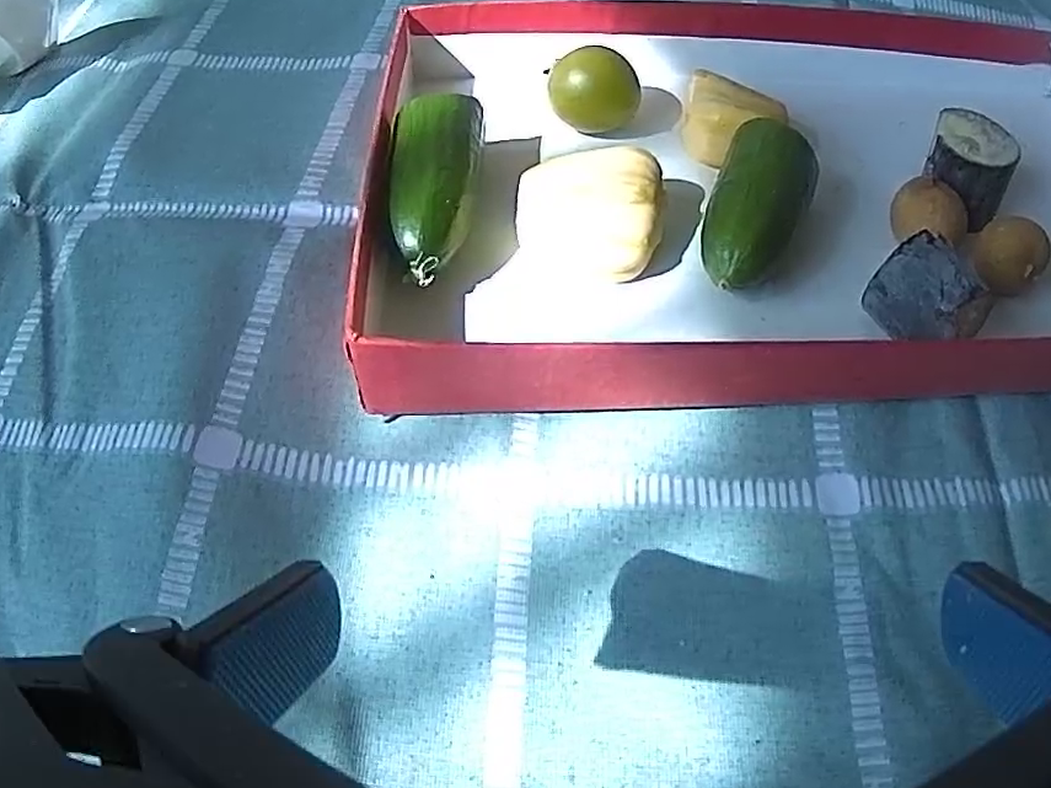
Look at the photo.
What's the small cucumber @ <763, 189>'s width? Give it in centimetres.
Around 3.0 centimetres across.
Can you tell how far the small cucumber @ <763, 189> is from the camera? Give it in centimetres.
It's 29.4 centimetres away.
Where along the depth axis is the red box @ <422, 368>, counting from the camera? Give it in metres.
Depth: 0.243 metres.
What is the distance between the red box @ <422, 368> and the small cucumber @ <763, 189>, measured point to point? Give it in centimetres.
~12.5 centimetres
